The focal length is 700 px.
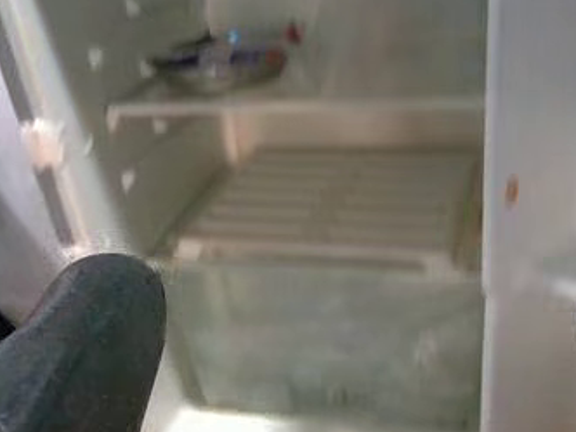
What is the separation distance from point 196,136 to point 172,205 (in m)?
0.10

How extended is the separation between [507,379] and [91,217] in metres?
0.43

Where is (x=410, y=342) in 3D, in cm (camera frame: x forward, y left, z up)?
(74.0, -13.0, -13.5)

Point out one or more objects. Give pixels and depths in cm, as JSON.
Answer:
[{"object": "open white fridge", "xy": [321, 216], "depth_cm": 78.5}]

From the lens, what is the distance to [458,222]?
73.2 centimetres

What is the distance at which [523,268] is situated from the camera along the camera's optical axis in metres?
0.41

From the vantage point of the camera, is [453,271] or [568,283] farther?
[453,271]

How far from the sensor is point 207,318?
80.2 centimetres

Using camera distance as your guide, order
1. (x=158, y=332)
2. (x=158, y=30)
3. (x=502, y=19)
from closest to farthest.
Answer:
(x=158, y=332) < (x=502, y=19) < (x=158, y=30)

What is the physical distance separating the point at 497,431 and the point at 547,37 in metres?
0.26

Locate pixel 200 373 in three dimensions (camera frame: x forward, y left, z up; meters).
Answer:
(0.850, 0.106, -0.192)

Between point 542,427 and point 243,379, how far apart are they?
0.43m

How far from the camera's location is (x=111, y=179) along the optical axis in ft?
2.36

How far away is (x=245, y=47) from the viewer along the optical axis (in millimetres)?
734

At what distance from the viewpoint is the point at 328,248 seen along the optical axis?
2.383ft

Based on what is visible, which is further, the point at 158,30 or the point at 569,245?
the point at 158,30

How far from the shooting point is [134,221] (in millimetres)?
758

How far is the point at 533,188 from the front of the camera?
0.39 m
